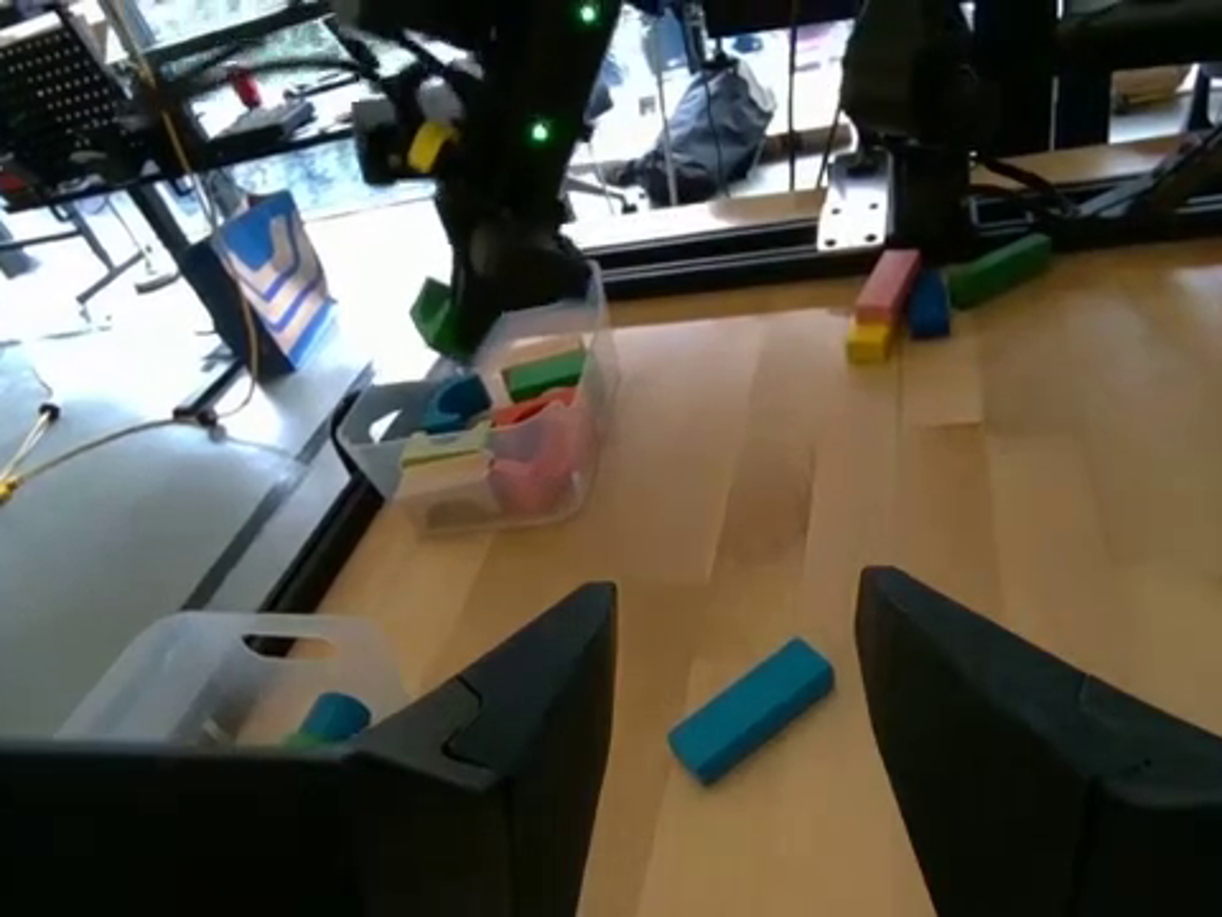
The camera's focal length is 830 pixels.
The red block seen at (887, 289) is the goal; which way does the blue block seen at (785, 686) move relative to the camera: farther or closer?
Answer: farther
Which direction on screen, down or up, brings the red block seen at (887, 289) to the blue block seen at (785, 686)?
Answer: down
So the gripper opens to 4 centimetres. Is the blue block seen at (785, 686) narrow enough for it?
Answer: yes
